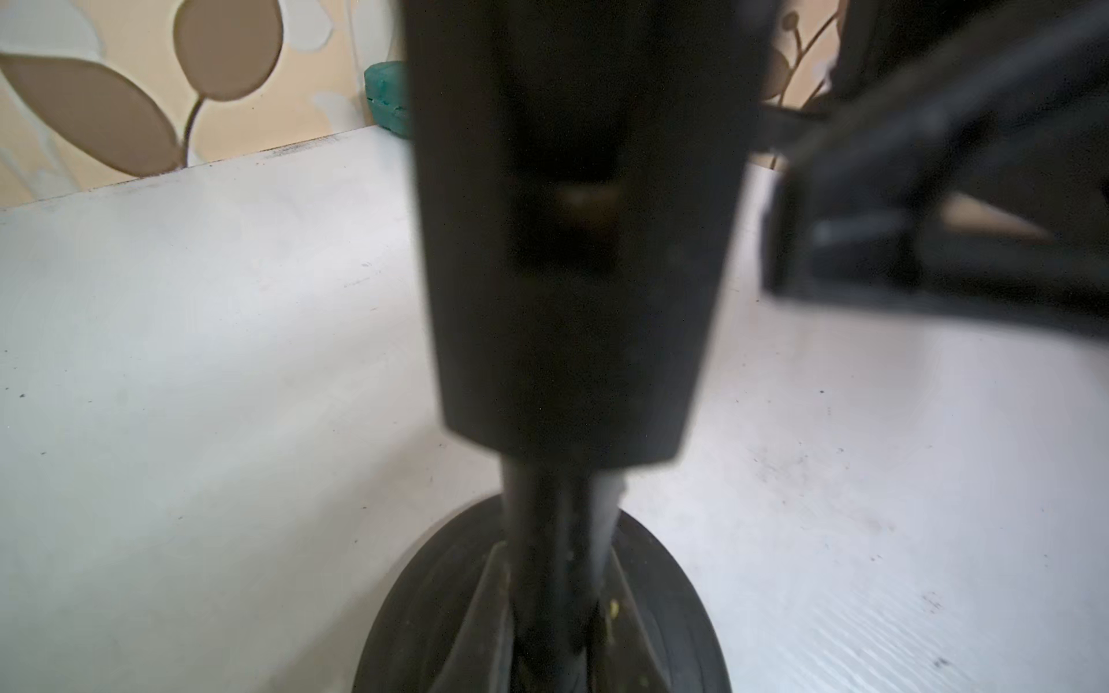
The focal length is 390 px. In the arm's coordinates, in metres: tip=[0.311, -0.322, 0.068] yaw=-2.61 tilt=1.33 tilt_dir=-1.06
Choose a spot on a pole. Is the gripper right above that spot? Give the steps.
Pole: at (555, 540)
Going straight down, the gripper lands at: (539, 636)
Offset right in the image ≈ -0.004 m
Offset up in the image ≈ -0.016 m (measured in the arm's xy plane; from this camera angle, the point appears above the landing spot)
Image right, in the arm's axes = (cos(yaw), sin(yaw)) = (cos(-2.61), sin(-2.61)) = (-0.862, -0.507)
Image up, in the arm's axes = (-sin(yaw), cos(yaw)) = (0.507, -0.862)
Move = offset right · image right + offset up · image up = -0.004 · (-0.862, -0.507) + (-0.016) · (0.507, -0.862) = (-0.005, 0.016) m
Target = tip + move = (0.311, -0.322) + (-0.005, 0.016) = (0.306, -0.306) m
Distance to move = √((-0.005)² + 0.016²) = 0.017 m
Lined up (within 0.02 m)? 0.017 < 0.02, so yes
